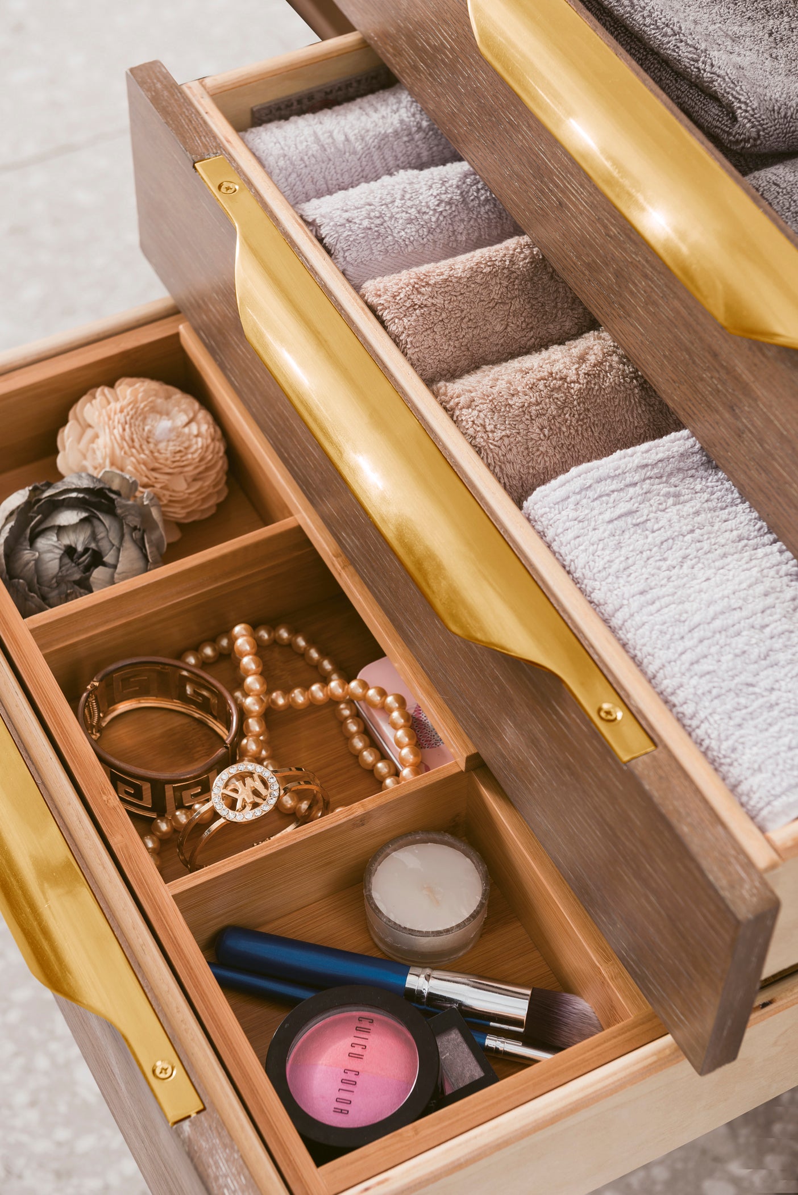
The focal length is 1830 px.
At what distance from the camera does the eyeshadow compact at pixel (353, 1067) appear? (Unit: cm)
Maybe 69.0 cm.

Please tell me the depth of the makeup brush at pixel (414, 986) as seen from the camera. (Unit: cm)
72.0 cm, roughly.

how far away is the surface at (99, 869) from the camera in this shot
(Unit: cm)
69.8 cm.

quick q: the surface at (286, 587) farther from cam than the folded beige towel at pixel (555, 410)? Reply YES or NO.
YES

Depth reading at the bronze cuff bracelet at pixel (159, 695)? (Unit: cm)
The depth is 82.1 cm.

